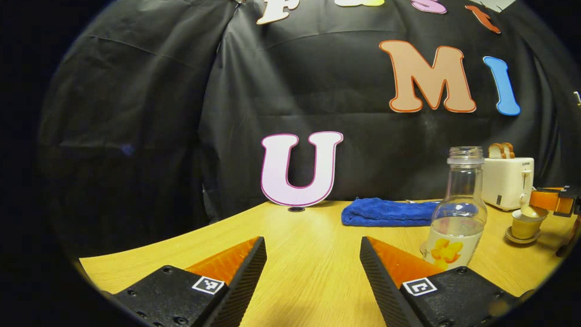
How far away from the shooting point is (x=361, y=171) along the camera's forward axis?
25.66 inches

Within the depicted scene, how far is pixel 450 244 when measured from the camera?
11.3 cm

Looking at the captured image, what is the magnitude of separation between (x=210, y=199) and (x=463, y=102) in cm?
126.3

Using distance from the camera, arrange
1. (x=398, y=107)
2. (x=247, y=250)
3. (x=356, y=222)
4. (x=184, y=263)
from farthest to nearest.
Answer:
(x=398, y=107) > (x=356, y=222) > (x=184, y=263) > (x=247, y=250)

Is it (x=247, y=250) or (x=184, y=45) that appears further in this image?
(x=184, y=45)

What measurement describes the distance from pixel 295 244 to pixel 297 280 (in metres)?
0.130

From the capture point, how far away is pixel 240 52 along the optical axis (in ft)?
2.691

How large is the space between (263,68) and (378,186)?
772mm

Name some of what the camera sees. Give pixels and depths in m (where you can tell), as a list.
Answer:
- teacup (524,228)
- bottle (457,212): 0.116 m

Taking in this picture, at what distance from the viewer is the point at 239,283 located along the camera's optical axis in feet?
0.260

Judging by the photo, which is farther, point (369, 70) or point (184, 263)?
point (369, 70)

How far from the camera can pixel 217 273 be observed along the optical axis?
0.084 meters

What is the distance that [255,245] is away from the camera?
0.126 metres

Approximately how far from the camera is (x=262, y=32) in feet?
2.516

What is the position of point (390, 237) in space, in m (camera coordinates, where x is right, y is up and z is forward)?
(0.196, -0.173, 0.318)

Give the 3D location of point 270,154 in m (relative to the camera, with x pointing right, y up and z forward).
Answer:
(-0.081, 0.039, 0.745)

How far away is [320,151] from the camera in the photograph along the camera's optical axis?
672 mm

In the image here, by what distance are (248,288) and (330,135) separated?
641 mm
